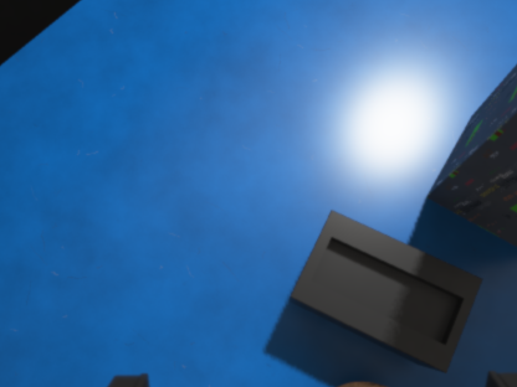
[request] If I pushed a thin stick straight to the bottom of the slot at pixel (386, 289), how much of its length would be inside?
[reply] approx. 0.010m
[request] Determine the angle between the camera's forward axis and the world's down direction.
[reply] approx. 18°
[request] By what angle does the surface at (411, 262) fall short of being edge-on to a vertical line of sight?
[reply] approx. 90°
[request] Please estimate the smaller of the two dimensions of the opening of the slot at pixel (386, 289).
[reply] approx. 0.031m
